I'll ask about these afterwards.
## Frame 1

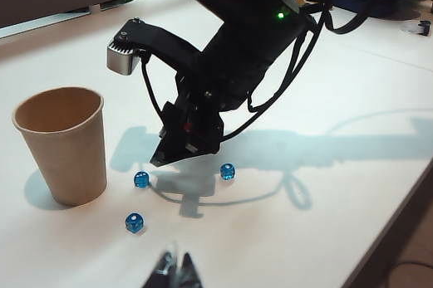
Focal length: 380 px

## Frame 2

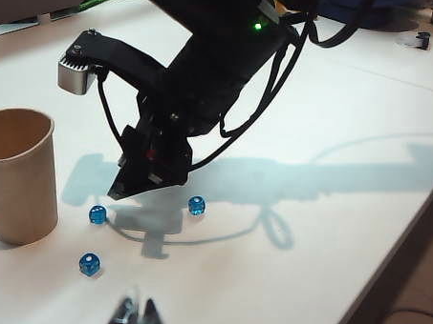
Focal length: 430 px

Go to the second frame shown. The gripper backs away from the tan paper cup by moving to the right.
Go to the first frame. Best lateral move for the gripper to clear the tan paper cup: right.
